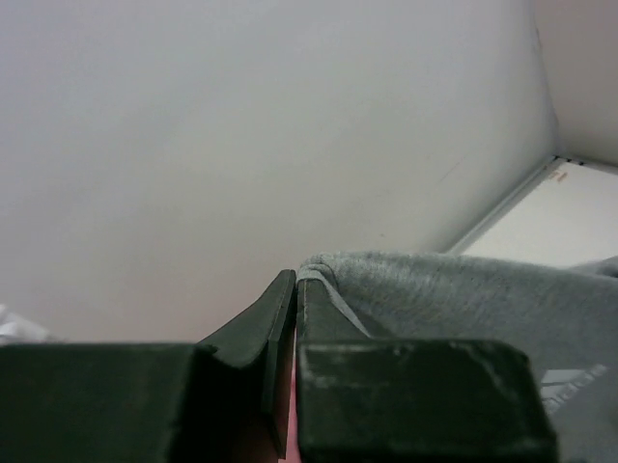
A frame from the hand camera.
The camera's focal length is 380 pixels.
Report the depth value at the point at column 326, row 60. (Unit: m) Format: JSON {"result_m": 0.600}
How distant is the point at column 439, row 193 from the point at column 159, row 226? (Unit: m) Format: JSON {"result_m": 0.567}
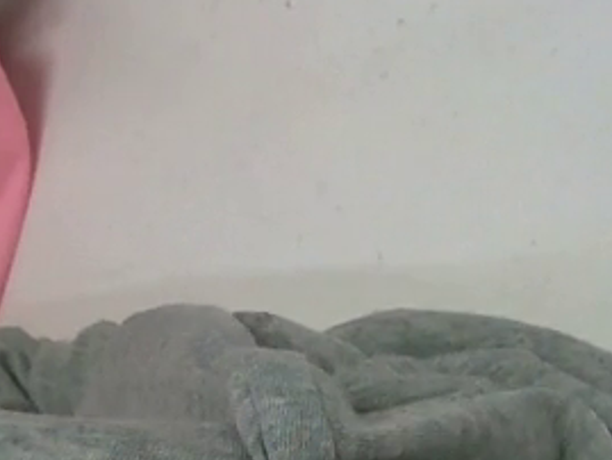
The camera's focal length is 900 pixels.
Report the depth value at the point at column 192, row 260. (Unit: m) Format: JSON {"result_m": 0.350}
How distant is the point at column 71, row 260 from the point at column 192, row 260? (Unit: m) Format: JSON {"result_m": 0.092}
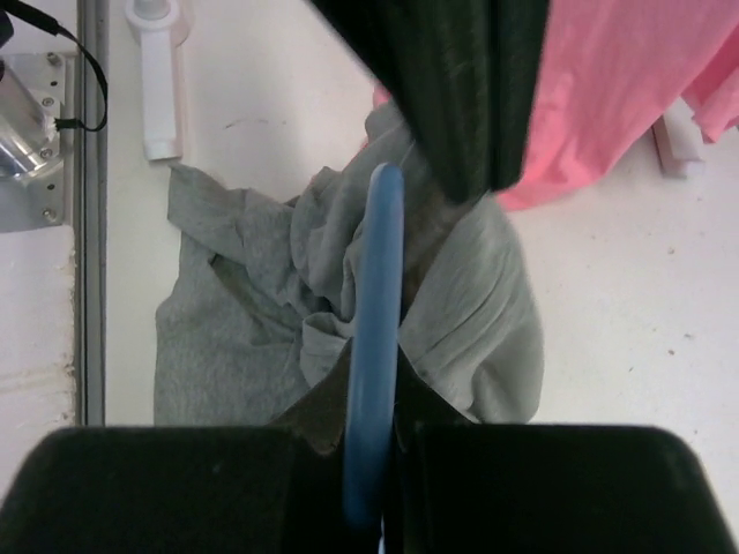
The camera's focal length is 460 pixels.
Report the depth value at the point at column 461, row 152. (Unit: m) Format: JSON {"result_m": 0.088}
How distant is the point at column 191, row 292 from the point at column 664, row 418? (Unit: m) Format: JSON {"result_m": 0.416}
